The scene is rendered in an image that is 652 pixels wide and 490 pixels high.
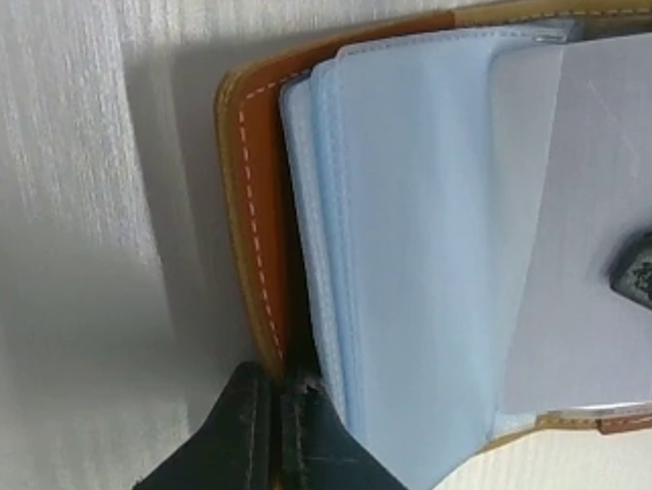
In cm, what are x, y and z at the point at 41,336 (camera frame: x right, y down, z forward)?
(-4.6, 1.5, 12.5)

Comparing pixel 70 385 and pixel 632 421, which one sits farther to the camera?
pixel 632 421

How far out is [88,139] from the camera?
0.120 meters

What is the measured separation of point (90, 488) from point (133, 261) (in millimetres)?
44

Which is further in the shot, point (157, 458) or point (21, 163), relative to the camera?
point (157, 458)

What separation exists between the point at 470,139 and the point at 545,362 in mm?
59

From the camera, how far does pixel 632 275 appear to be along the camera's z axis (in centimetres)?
16.7

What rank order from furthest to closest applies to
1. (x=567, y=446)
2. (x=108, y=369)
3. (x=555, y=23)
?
(x=567, y=446), (x=555, y=23), (x=108, y=369)

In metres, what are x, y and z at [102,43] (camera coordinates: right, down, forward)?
(-0.033, -0.030, 0.116)

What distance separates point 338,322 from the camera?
134 millimetres

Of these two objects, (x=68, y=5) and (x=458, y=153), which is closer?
(x=68, y=5)

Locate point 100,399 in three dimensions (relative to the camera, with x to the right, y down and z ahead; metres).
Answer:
(-0.039, 0.027, 0.135)

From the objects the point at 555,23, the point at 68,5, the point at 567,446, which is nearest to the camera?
the point at 68,5

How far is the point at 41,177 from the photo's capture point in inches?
4.63

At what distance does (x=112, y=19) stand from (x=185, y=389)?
0.216ft

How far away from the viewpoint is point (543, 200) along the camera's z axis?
0.532ft

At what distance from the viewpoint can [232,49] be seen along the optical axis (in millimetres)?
128

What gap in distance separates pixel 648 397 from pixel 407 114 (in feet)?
0.311

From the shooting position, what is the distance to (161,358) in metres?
0.139

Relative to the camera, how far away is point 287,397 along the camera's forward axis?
0.396ft

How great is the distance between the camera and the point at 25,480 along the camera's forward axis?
0.132m

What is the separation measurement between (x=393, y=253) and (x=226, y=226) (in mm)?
29

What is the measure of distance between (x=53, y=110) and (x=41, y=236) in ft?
0.064
